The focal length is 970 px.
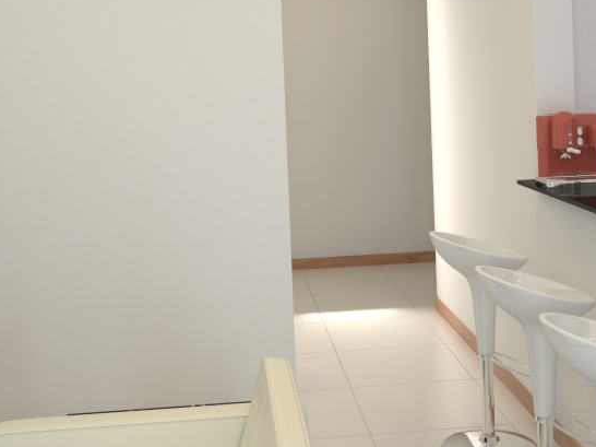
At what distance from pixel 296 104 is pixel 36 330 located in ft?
12.9

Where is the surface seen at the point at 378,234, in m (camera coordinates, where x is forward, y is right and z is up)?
(8.71, 0.72, -0.09)

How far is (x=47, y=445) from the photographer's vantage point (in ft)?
9.85

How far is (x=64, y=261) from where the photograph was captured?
16.6 feet

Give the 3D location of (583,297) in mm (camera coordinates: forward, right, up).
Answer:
(3638, 1060, -272)

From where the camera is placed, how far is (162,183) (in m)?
5.04

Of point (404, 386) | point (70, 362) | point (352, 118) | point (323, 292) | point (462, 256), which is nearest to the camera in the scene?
point (462, 256)

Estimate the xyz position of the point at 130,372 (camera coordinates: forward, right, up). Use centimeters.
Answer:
(518, -87, -76)

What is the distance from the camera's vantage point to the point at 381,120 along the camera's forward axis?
8552 mm

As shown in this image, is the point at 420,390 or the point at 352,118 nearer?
the point at 420,390

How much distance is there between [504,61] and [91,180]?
7.37 feet

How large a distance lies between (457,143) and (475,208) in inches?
20.6

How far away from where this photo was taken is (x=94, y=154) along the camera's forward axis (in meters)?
4.99

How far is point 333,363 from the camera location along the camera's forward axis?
598 centimetres

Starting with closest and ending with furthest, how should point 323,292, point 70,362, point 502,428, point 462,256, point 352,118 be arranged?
point 462,256, point 502,428, point 70,362, point 323,292, point 352,118

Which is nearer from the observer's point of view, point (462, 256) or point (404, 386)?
point (462, 256)

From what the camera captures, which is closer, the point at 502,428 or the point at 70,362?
the point at 502,428

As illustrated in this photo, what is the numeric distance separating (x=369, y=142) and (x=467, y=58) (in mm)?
2849

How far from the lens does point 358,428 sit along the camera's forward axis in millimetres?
4925

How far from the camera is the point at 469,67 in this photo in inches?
226

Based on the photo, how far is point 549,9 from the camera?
451 cm

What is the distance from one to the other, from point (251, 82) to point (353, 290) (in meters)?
3.17

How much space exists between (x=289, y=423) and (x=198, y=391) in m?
2.86
